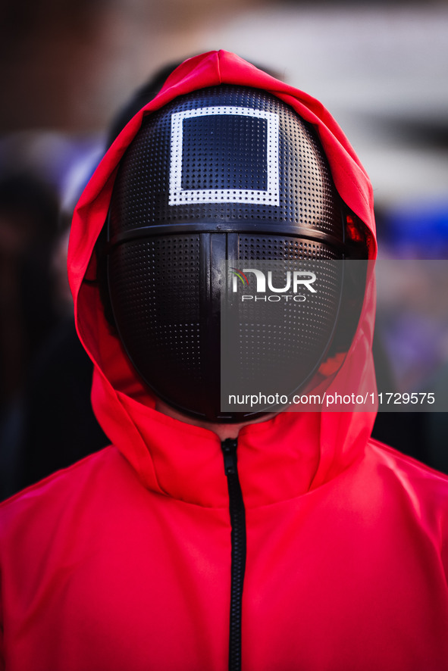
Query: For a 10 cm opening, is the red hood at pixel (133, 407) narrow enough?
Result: nope
